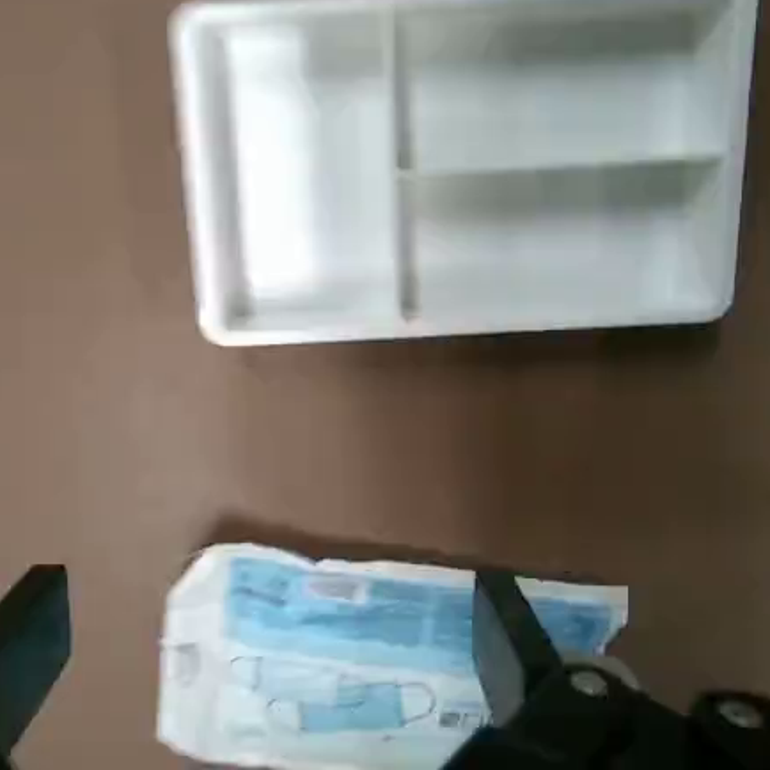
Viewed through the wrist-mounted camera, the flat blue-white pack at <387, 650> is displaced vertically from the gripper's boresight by 13 cm down.
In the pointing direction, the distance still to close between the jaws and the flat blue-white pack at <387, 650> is 20 cm.
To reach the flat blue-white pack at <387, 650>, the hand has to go right.
